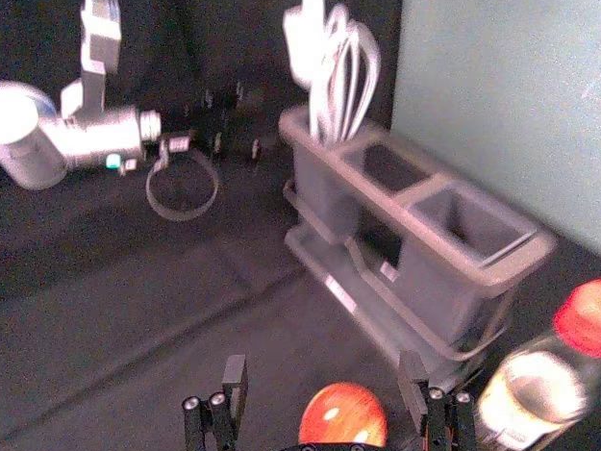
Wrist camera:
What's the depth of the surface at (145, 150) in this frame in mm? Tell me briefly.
Looks like 427 mm.
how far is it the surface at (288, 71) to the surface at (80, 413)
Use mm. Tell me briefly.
Around 763 mm.
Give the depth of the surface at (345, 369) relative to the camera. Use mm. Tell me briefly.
341 mm, roughly.
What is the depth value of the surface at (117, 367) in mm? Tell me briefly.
Around 349 mm.
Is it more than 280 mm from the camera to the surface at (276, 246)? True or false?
true
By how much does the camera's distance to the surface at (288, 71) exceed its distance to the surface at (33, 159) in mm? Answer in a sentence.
My estimate is 484 mm.
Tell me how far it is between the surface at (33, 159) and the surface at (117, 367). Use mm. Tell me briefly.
Straight line: 226 mm.
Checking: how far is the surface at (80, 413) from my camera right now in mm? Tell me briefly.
About 321 mm from the camera.
